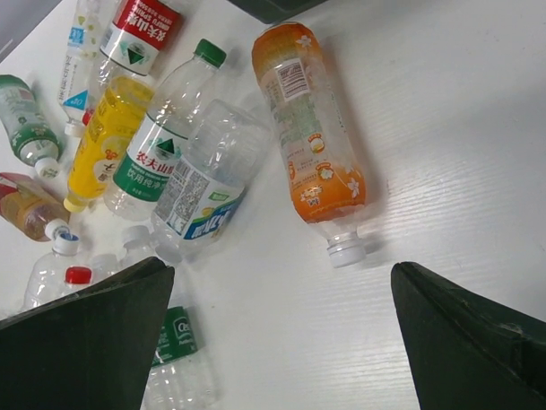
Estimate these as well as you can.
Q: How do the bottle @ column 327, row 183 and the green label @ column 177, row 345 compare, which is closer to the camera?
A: The bottle
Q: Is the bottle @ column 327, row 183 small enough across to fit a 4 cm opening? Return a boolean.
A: False
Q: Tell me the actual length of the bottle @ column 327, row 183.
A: 21.8 cm
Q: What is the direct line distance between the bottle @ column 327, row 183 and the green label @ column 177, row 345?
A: 25.7 cm
